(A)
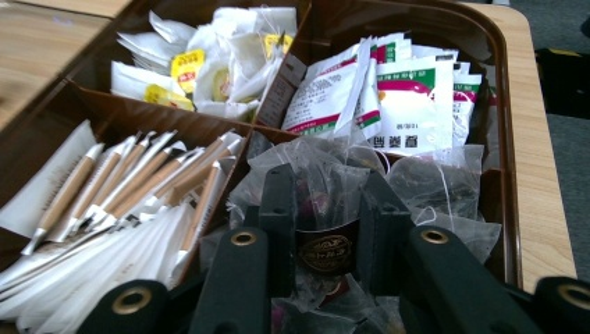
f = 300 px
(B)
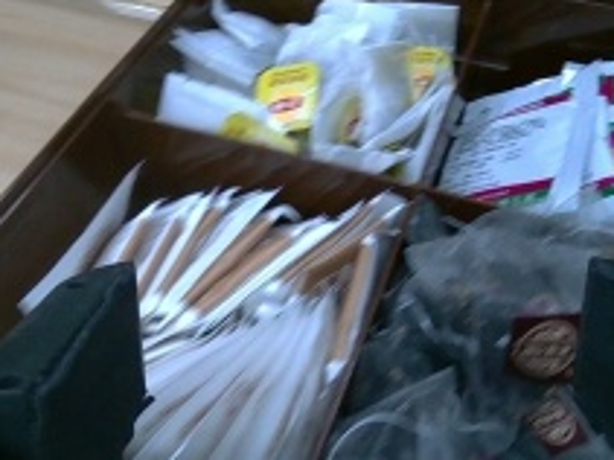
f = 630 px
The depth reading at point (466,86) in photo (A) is 7.3 inches.
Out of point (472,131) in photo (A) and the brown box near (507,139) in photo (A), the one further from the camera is point (472,131) in photo (A).
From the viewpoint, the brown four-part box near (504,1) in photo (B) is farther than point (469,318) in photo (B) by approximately 4.5 inches.
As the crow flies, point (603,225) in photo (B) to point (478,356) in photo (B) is 2.6 inches.
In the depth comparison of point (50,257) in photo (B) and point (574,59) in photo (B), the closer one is point (50,257) in photo (B).
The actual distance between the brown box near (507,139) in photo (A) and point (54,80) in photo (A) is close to 9.9 inches.
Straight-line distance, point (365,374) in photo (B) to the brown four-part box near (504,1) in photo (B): 7.8 inches.
